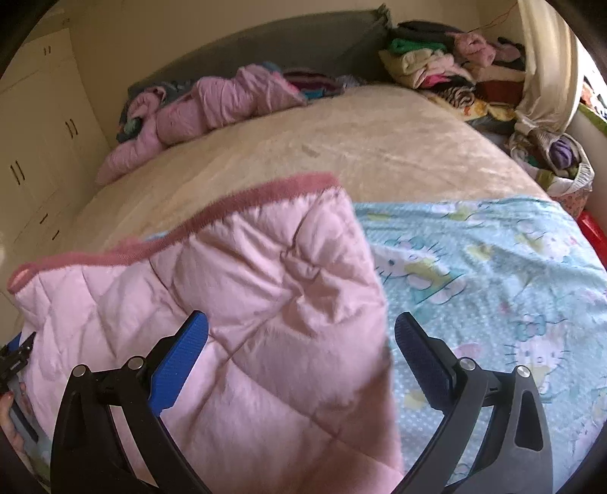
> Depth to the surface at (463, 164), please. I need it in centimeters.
35.9 cm
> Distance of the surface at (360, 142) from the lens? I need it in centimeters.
49.7 cm
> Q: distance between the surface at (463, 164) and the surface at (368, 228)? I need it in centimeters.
28.5 cm
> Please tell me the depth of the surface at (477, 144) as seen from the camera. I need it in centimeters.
40.5 cm
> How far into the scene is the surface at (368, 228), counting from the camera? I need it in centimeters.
29.0 cm
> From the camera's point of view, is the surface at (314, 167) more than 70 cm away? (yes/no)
no
